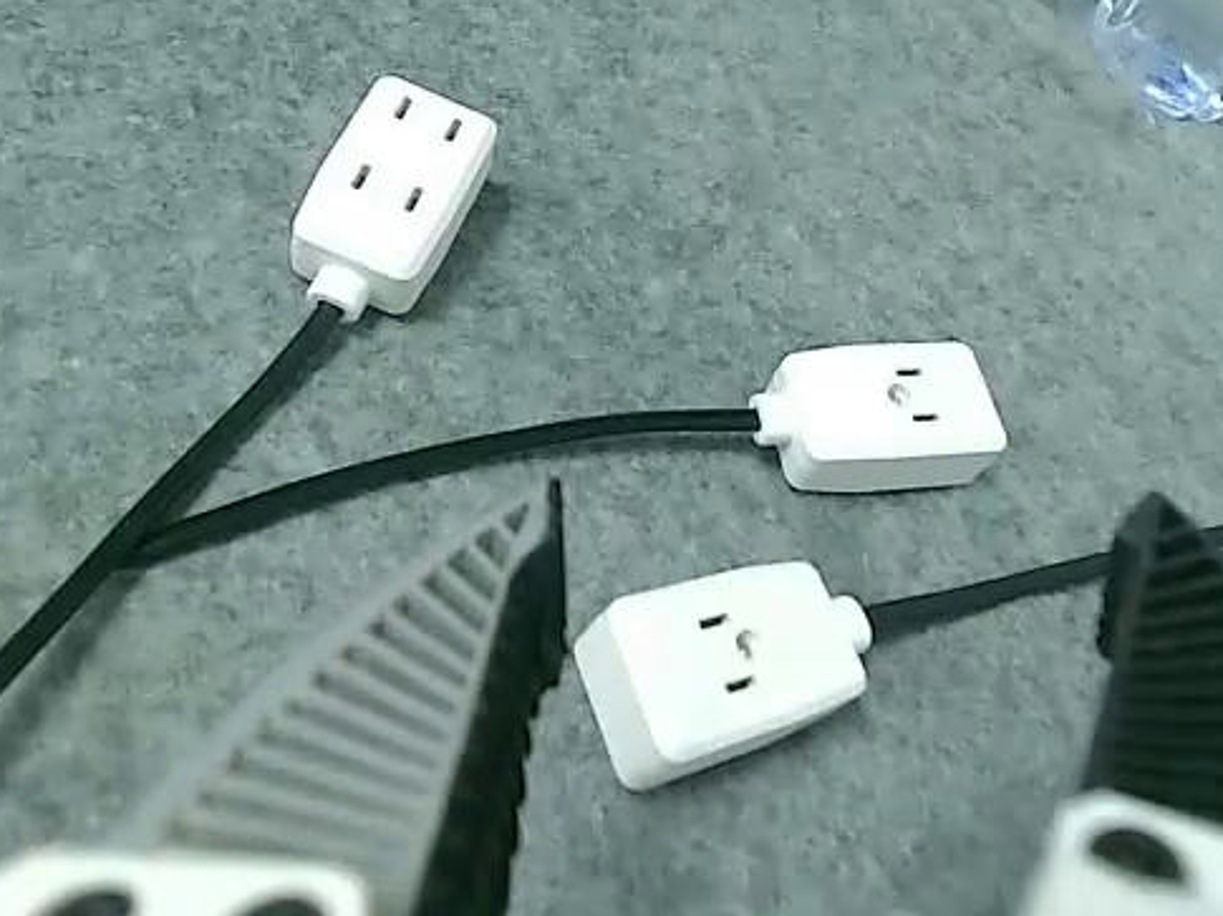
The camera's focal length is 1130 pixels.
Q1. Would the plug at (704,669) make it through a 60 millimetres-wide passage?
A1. yes

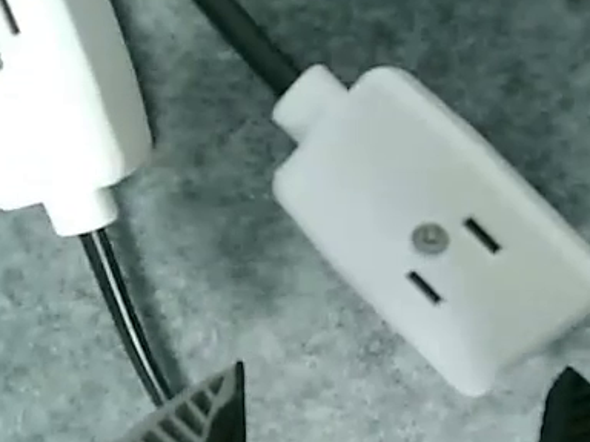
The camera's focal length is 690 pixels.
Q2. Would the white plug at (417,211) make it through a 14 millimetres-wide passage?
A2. no

